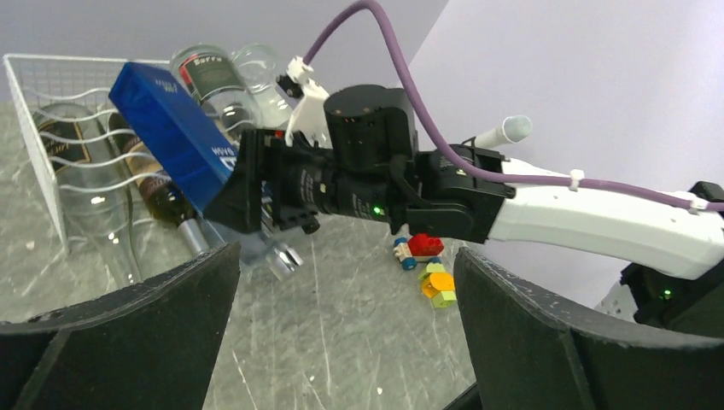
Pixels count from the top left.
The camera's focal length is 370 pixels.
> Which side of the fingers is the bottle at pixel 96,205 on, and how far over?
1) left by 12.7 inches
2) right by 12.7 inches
1) left by 12.7 inches
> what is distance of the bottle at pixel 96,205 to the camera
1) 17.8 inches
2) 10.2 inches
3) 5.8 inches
1) 17.8 inches
